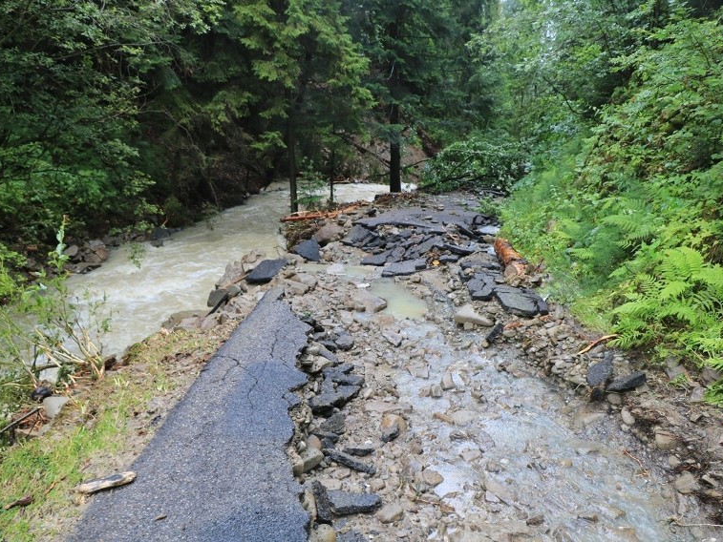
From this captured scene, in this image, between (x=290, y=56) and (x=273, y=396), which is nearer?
(x=273, y=396)

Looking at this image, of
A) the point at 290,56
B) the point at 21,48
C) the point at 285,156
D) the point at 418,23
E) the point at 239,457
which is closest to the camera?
the point at 239,457

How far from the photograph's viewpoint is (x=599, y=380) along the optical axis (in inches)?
155

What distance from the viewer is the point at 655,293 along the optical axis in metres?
4.07

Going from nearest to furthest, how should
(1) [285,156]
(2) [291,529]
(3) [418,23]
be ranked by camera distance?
(2) [291,529]
(3) [418,23]
(1) [285,156]

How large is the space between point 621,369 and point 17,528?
483 cm

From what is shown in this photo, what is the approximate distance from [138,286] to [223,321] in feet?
15.2

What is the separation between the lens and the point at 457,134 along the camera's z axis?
52.8 ft

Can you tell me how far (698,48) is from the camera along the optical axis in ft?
15.1

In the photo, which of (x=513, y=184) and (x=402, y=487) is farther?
(x=513, y=184)

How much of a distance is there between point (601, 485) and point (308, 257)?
6991 mm

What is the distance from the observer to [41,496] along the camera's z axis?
277 centimetres

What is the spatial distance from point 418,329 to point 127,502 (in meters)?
3.96

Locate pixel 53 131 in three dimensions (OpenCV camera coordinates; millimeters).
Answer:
(-5225, -2382, 7277)

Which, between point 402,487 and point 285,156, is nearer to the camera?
point 402,487

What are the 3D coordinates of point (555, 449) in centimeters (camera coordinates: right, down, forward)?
(168, 155, 356)

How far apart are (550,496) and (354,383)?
2076mm

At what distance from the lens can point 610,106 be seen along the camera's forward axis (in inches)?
326

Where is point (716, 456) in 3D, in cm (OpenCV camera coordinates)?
(257, 134, 295)

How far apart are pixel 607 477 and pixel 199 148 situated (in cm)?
1226

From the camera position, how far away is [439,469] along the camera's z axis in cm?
341

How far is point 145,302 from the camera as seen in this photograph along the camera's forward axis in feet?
27.2

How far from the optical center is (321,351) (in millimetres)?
4848
